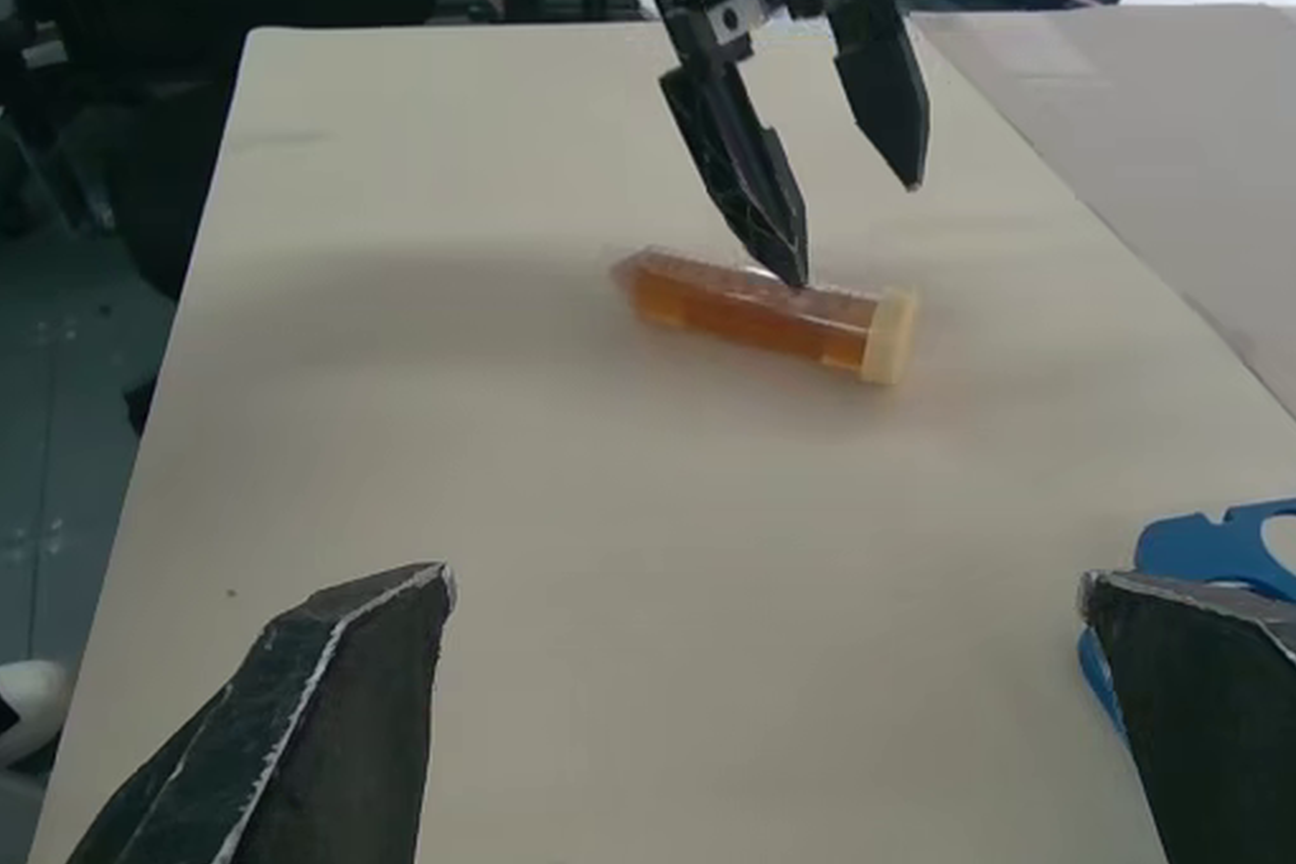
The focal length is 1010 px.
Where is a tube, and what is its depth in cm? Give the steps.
Pixel: (758, 306)
Endpoints: (625, 293), (908, 342)
Size in pixels = √((908 - 625)² + (342 - 293)²) = 287 px
Actual size ≈ 10.3 cm
Depth = focal length · actual size / size in pixels = 1010 · 10.3 / 287 = 36.2 cm
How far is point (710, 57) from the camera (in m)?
0.284
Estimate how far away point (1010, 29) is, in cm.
64.1
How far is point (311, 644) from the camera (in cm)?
7.1
